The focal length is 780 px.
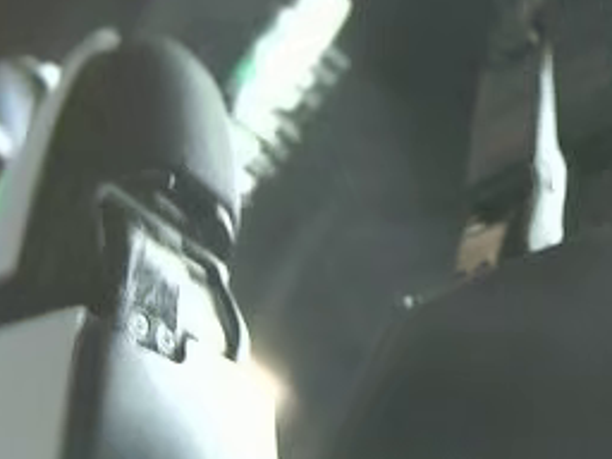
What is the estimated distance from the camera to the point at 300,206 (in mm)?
1075

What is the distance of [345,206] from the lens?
1.059 meters

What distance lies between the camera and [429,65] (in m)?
1.012

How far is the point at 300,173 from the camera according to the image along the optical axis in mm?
1072

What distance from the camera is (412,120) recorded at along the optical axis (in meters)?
1.025

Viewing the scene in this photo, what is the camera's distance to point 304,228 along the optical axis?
1.075m

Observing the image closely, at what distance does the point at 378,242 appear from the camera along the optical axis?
1.050 m
